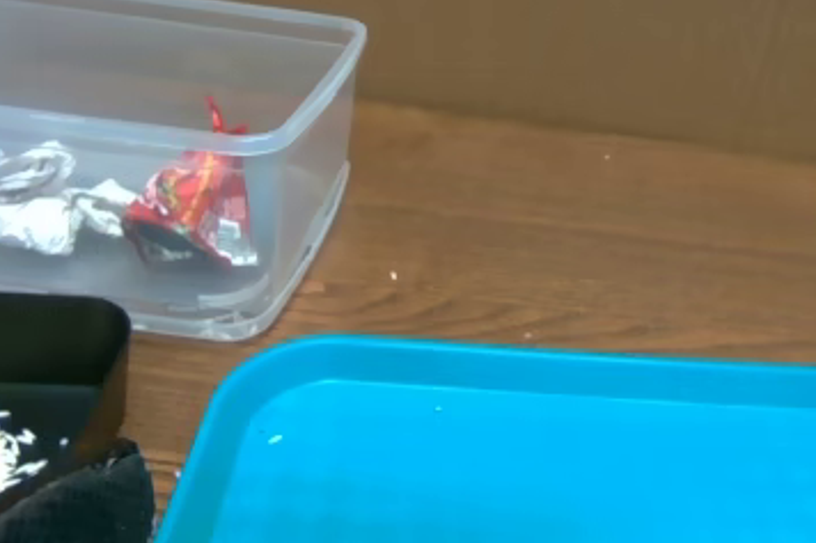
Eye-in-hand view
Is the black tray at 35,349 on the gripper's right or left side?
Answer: left
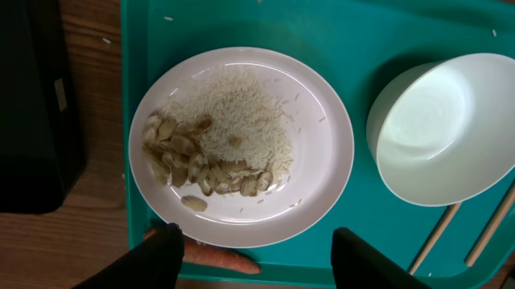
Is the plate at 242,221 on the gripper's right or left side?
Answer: left
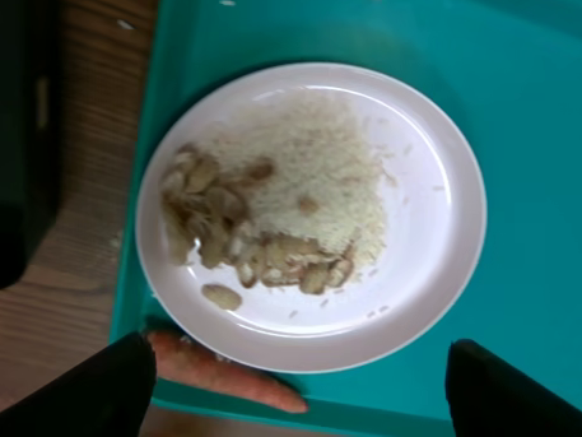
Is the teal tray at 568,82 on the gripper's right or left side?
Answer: right
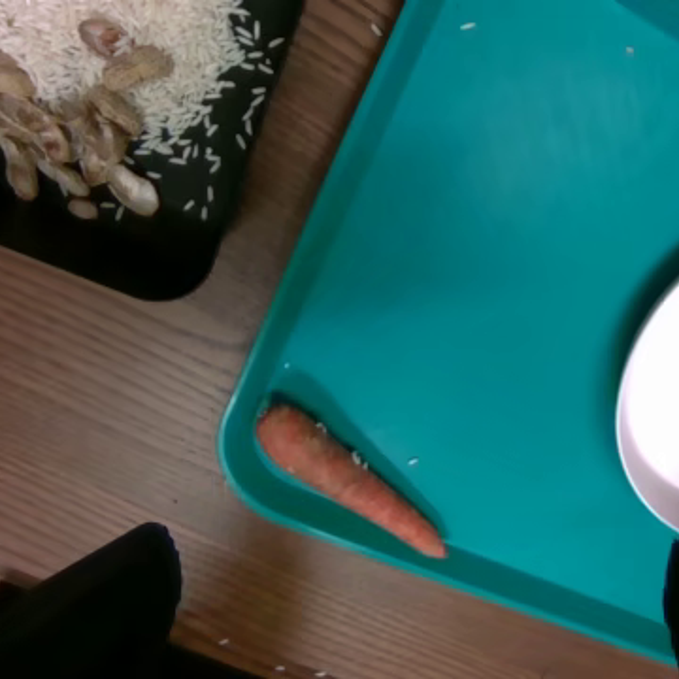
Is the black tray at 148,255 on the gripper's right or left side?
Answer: left
